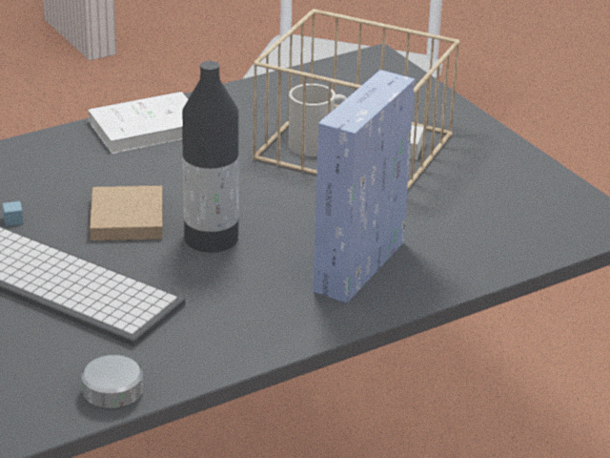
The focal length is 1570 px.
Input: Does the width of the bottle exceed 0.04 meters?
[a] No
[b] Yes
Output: [b]
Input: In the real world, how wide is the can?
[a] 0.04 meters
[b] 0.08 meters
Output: [b]
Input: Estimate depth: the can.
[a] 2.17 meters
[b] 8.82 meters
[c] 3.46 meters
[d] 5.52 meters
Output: [a]
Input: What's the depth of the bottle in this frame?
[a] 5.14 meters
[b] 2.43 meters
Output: [b]
